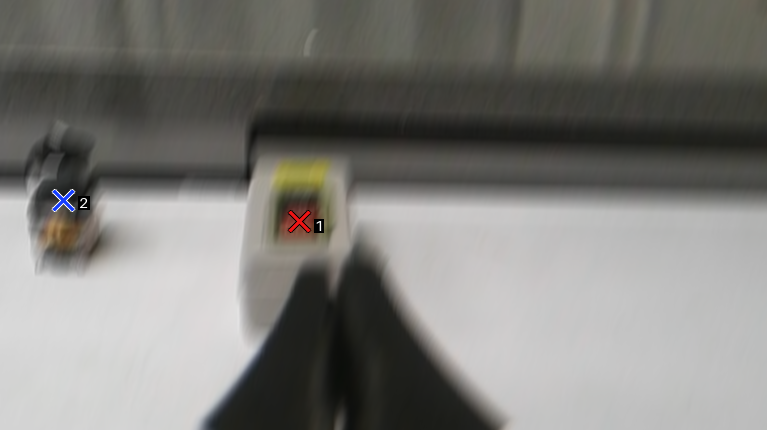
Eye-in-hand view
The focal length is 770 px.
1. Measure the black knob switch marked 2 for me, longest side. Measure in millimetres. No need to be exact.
~77 millimeters
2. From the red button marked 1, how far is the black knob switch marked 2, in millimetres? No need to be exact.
~137 millimeters
